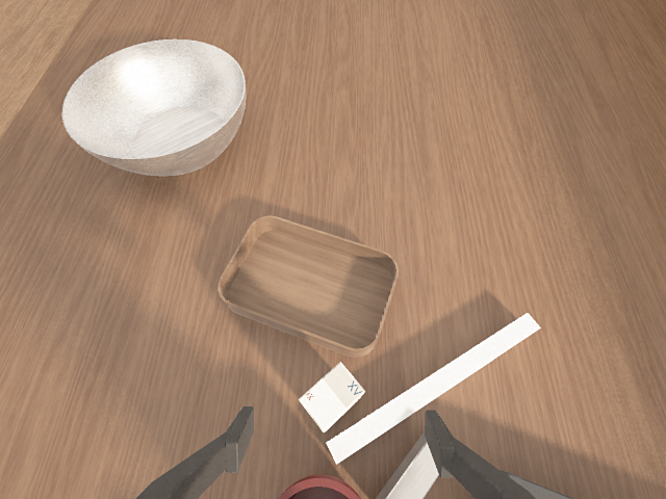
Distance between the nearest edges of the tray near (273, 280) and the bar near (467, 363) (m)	0.037 m
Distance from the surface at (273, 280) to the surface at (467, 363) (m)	0.168 m
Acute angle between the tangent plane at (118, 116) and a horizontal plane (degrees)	53 deg
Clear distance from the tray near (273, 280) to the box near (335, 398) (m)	0.017 m
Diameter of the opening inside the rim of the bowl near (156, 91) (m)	0.163 m
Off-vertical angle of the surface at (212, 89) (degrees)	37 deg
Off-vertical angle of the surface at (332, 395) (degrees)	90 deg
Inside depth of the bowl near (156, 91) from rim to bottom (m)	0.057 m
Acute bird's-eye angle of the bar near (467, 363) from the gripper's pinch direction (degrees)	31 deg
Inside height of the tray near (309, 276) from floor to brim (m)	0.022 m
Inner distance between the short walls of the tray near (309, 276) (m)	0.130 m
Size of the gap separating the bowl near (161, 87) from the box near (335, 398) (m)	0.214 m
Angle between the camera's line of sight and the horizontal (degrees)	62 deg
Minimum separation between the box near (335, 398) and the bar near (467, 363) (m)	0.006 m
